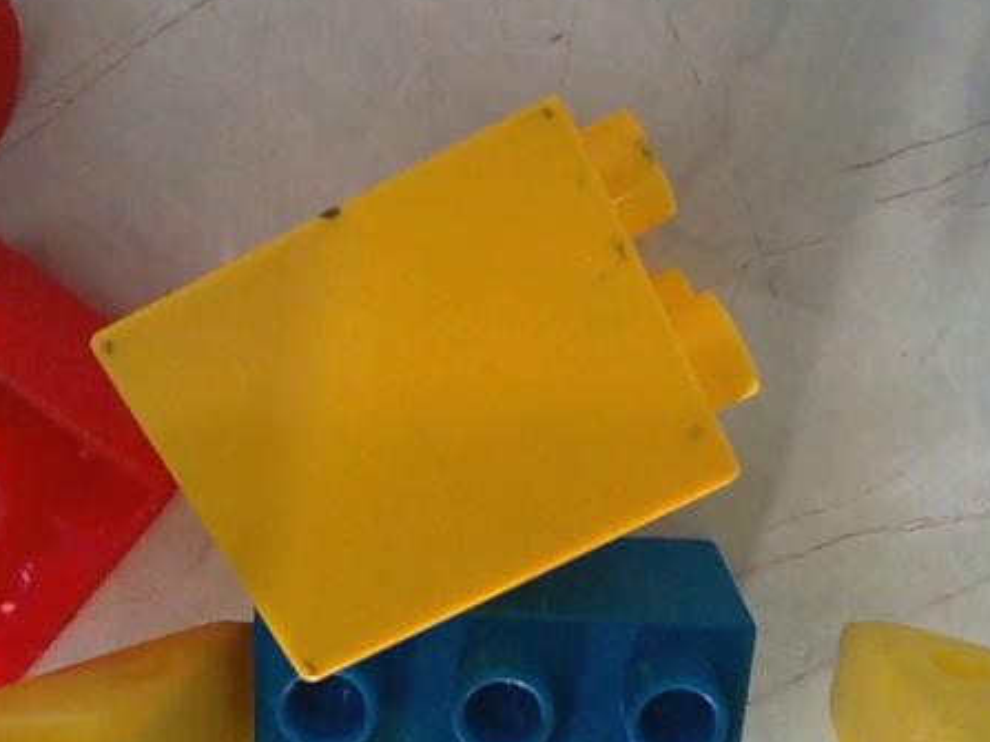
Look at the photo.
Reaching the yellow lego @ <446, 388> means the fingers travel 1 centimetre to the left, 4 centimetres up and 1 centimetre back.
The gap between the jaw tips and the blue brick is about 1 centimetre.
